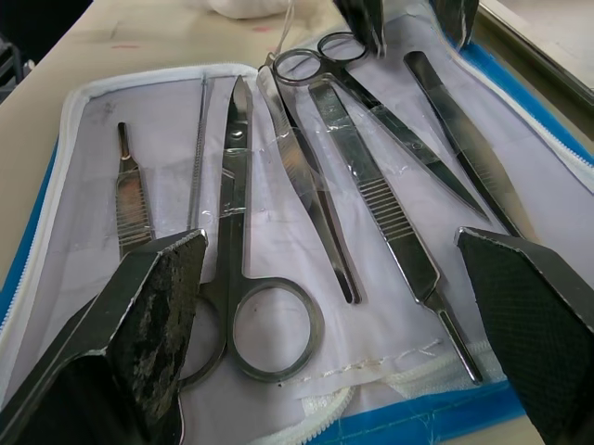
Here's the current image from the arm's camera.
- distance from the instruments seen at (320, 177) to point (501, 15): 16.3 centimeters
